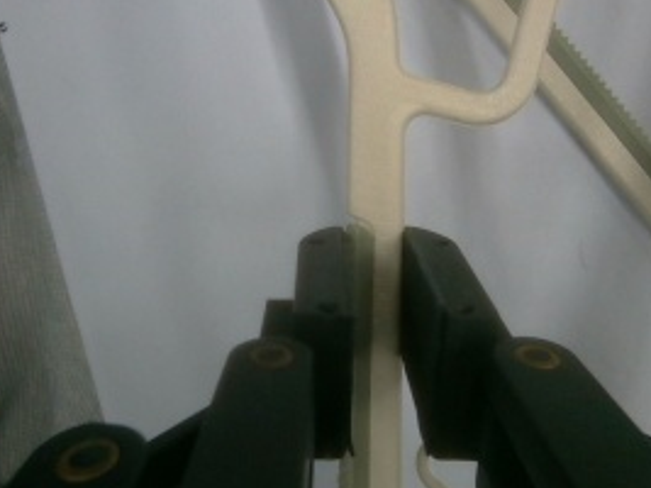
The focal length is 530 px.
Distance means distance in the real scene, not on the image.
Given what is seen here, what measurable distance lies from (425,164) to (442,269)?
6.9cm

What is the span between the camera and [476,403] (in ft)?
0.228

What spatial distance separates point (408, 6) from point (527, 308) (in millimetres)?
86

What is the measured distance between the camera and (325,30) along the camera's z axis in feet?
0.467

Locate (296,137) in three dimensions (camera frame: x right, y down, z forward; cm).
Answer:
(-0.8, -2.9, 14.5)

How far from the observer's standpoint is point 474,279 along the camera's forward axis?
7.7cm

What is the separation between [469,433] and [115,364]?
11.8 centimetres

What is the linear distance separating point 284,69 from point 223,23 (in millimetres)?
22

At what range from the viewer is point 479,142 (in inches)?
5.50

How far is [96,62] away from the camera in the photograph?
0.492 feet

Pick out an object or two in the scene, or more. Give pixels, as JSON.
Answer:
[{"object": "flat hanger bar", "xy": [374, 125]}]

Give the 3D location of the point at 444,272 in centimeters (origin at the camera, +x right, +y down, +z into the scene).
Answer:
(1.7, 0.4, 7.8)

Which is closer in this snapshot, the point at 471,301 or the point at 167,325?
the point at 471,301

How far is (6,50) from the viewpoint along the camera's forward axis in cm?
15.2

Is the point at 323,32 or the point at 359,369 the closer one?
the point at 359,369

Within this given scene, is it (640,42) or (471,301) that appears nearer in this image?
(471,301)

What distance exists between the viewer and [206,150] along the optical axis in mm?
148

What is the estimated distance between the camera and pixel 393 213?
8.6 cm
